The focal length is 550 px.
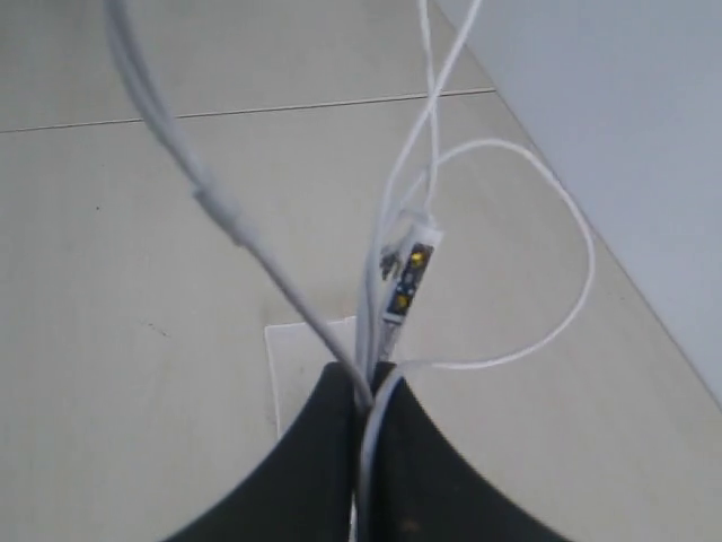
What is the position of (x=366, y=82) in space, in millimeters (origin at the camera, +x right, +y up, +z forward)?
(9, 202, 678)

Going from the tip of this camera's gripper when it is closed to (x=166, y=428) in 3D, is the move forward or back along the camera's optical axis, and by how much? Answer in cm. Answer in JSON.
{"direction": "forward", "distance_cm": 27.5}

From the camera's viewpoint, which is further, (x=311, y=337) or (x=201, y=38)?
(x=201, y=38)

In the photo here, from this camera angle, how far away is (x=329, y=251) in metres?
0.510

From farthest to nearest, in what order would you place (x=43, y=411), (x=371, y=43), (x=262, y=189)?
(x=371, y=43) > (x=262, y=189) > (x=43, y=411)

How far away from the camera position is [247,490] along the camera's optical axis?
0.234ft

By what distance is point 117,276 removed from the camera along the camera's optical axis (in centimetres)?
47.1

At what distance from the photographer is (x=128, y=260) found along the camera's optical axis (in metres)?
0.482

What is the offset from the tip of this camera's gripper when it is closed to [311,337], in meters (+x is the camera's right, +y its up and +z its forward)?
(-0.040, -0.038, 0.330)

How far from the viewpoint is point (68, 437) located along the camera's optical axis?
1.264 feet

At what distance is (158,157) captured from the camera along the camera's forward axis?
0.563 meters

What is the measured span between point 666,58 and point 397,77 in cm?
32.2

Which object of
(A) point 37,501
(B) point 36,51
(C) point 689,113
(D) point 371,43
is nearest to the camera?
(A) point 37,501

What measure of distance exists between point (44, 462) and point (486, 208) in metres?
0.430

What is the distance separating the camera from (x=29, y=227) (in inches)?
19.37

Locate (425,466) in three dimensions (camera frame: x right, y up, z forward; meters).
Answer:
(0.009, -0.030, 0.078)

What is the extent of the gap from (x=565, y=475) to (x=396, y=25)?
0.602 metres

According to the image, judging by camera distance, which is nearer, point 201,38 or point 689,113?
point 689,113

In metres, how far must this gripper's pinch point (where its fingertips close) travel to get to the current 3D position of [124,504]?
0.315

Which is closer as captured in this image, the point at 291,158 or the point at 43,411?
the point at 43,411

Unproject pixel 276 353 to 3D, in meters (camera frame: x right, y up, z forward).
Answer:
(-0.065, -0.083, 0.438)

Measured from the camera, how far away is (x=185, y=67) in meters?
0.660

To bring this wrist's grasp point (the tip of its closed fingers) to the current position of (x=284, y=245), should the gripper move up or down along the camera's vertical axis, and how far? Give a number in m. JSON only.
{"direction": "up", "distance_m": 0.037}

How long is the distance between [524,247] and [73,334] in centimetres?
39.8

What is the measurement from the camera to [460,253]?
1.719ft

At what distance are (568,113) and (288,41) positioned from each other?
0.361m

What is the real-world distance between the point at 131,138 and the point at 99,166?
4.8 centimetres
